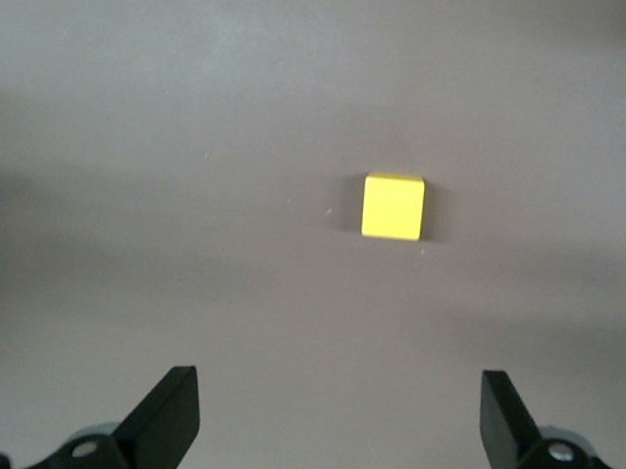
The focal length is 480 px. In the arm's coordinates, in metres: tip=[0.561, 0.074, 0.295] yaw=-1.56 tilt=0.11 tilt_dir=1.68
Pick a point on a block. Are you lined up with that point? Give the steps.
Block: at (393, 208)
Going straight down, the gripper lands at: (392, 238)
Offset right in the picture ≈ 0.000 m
Offset up in the picture ≈ 0.026 m
Picture right, in the arm's axes = (cos(yaw), sin(yaw)) = (cos(-1.56), sin(-1.56)) = (0.011, -1.000)
Picture up, in the arm's axes = (-sin(yaw), cos(yaw)) = (1.000, 0.011)
Move = offset right × picture right + offset up × picture up = 0.000 × (0.011, -1.000) + 0.026 × (1.000, 0.011) = (0.026, 0.000) m
Target = tip + move = (0.561, 0.074) + (0.026, 0.000) = (0.587, 0.074) m
Distance to move = √(0.026² + 0.000²) = 0.026 m
Lined up (within 0.02 m)? 0.026 ≥ 0.02, so no
